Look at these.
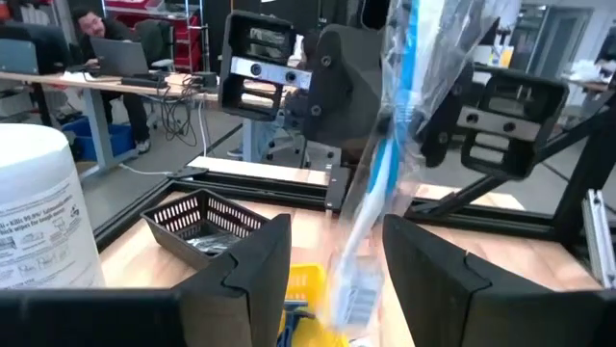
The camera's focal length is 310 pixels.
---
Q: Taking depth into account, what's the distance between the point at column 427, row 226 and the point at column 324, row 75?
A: 0.478 m.
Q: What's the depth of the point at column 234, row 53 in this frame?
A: 0.173 m.
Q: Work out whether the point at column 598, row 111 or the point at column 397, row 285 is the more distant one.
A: The point at column 598, row 111.
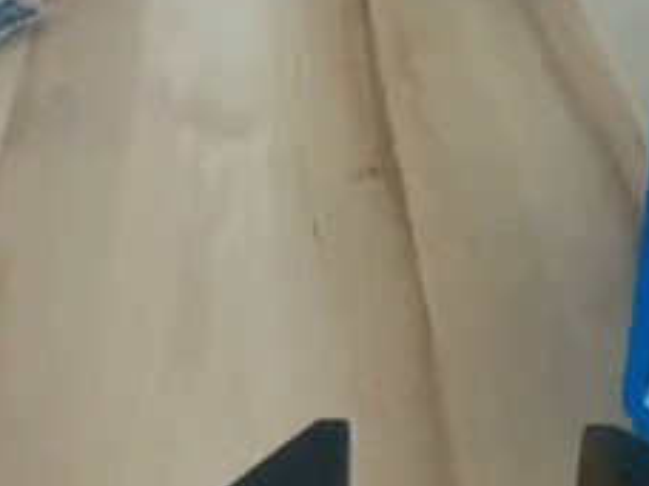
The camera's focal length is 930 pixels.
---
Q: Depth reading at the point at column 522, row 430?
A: 0.246 m.
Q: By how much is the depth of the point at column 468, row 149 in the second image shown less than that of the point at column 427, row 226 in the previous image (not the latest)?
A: 0.232 m.
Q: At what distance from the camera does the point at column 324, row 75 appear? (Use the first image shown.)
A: 0.158 m.
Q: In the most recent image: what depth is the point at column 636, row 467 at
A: 0.089 m.
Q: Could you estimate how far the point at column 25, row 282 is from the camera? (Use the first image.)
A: 0.228 m.
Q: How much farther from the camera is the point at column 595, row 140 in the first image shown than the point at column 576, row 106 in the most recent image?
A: 0.127 m.
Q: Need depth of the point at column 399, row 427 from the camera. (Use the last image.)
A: 0.247 m.
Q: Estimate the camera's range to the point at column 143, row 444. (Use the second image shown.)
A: 0.244 m.
